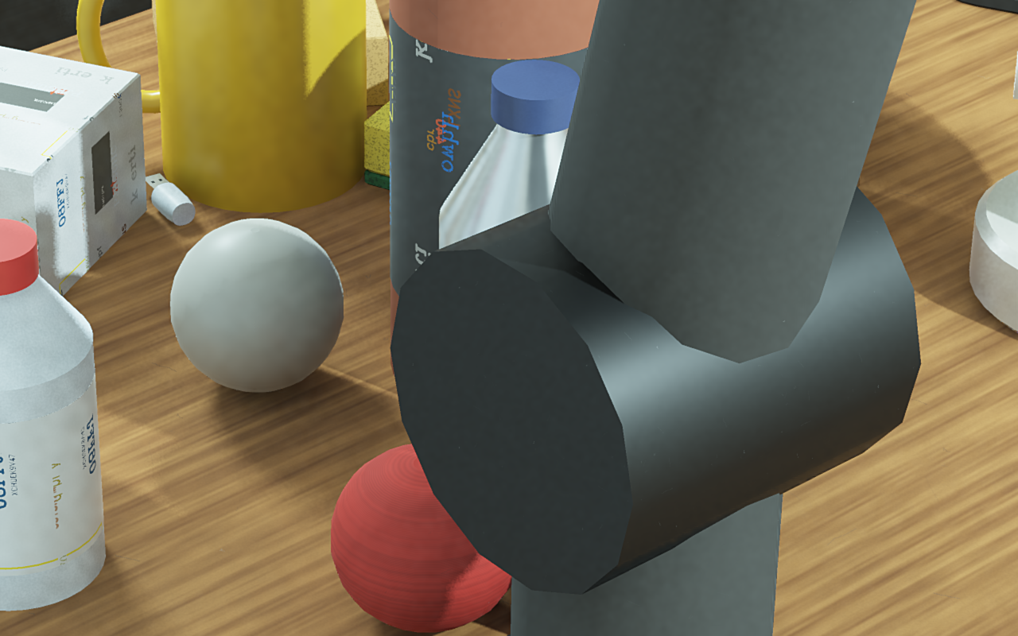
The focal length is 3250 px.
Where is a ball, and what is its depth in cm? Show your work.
Pixel: (257, 305)
Opposite edges: (170, 305), (343, 305)
Span in the image = 343 − 170 = 173 px
Real span ≈ 6.5 cm
Depth = focal length × real span / span in the image = 3250 × 6.5 / 173 = 122.1 cm
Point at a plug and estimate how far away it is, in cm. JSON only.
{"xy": [169, 199], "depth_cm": 136.4}
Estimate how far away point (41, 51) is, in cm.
150.4
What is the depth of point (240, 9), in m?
1.329
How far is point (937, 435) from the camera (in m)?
1.240
